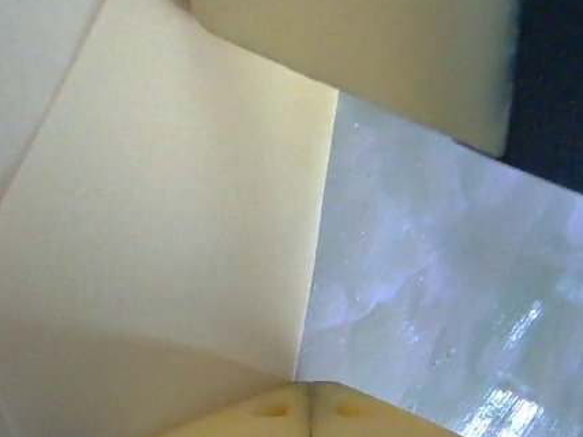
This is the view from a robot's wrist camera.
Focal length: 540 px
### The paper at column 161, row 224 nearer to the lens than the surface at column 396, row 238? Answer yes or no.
yes

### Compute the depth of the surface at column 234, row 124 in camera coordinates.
7.3 centimetres

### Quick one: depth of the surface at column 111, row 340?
6.9 centimetres

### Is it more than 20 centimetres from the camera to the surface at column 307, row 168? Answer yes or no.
no

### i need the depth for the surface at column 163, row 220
7.0 centimetres

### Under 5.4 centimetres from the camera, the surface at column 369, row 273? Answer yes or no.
no

